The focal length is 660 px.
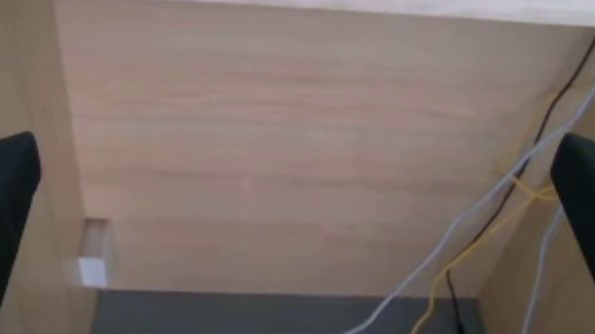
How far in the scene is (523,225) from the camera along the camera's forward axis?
111.0cm

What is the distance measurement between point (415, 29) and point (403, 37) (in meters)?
0.02

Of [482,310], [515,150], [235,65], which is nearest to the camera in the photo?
[235,65]

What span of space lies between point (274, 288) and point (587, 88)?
625 mm

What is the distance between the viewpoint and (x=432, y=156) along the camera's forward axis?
102.0 centimetres

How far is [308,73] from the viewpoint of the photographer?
889mm

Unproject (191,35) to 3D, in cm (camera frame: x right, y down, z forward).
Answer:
(-13.6, -16.4, 82.9)

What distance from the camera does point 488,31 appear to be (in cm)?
87.4

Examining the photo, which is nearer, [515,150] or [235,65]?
[235,65]

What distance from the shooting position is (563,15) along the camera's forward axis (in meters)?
0.30

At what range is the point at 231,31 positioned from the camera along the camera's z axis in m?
0.83

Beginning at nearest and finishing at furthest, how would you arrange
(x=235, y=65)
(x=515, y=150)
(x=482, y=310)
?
(x=235, y=65) < (x=515, y=150) < (x=482, y=310)

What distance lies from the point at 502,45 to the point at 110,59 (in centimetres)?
51.0

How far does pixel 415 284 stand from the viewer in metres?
1.23

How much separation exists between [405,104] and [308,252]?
344 millimetres

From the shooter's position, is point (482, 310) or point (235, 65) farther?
point (482, 310)

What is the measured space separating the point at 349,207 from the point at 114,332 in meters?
0.46

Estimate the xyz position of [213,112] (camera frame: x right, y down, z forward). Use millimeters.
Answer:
(-119, -75, 919)

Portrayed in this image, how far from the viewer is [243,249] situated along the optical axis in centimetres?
113.6

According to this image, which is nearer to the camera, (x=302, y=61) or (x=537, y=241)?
(x=302, y=61)

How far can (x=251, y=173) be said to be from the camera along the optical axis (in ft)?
3.31

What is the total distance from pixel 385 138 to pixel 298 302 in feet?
1.29

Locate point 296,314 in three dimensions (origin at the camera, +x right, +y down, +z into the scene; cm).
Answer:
(-0.5, 27.0, 120.1)
